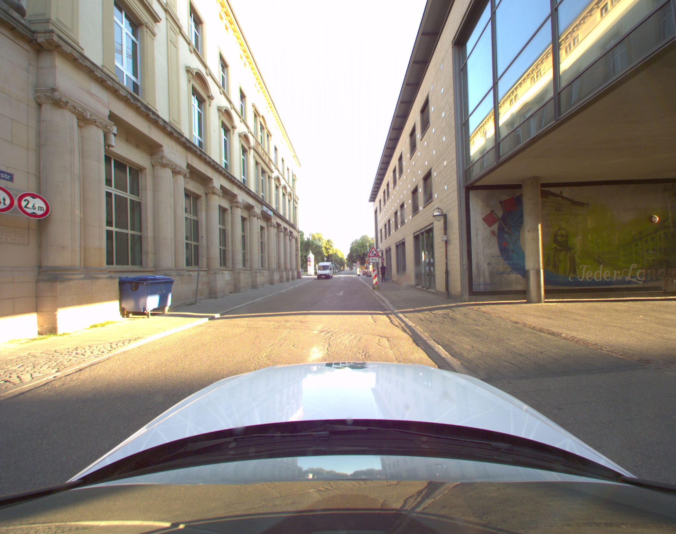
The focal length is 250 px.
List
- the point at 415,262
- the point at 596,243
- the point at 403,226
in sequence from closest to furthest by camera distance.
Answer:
the point at 596,243, the point at 415,262, the point at 403,226

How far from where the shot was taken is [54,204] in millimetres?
6309

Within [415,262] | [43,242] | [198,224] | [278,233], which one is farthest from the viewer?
[278,233]

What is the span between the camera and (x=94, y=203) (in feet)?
23.5

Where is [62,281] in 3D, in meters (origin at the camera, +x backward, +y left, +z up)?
(-6.22, 6.88, -0.40)

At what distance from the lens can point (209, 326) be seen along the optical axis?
7.41 metres

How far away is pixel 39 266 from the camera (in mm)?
6232

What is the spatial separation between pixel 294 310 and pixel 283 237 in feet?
65.0

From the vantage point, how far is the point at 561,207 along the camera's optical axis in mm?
9235

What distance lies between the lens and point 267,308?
10.2 m

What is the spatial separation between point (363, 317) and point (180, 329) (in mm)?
5274

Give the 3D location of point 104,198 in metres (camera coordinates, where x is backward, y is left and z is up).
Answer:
(-7.48, 7.05, 1.97)

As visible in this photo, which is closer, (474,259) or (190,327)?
(190,327)

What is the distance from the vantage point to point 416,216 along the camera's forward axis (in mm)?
14986

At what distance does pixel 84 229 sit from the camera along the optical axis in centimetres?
701

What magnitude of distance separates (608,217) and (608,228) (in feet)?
1.24

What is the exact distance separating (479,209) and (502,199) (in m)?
0.93

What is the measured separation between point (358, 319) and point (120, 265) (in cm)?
834

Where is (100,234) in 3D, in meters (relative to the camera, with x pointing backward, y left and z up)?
(-7.30, 6.99, 0.89)

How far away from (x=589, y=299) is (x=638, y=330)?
511 cm

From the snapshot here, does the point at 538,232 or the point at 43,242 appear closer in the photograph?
the point at 43,242

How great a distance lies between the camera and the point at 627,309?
6.95 m

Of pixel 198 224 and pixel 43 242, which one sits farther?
pixel 198 224
